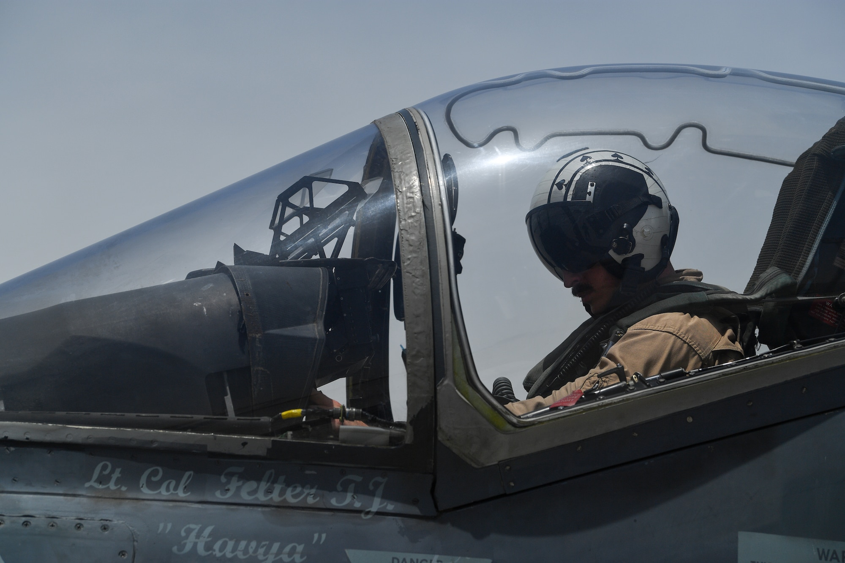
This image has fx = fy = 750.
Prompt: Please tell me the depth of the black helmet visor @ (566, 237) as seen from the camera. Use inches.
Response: It's roughly 59.6 in from the lens.

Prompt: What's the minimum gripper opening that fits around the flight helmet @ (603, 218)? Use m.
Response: Best guess: 0.249 m.

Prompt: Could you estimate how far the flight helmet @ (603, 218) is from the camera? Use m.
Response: 1.511 m from the camera.

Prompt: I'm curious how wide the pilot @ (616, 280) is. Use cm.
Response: 47.6 cm, roughly.

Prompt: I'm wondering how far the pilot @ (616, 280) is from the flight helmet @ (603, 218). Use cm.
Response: My estimate is 12.9 cm.

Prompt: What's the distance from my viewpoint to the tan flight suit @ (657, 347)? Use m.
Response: Looks like 1.368 m.

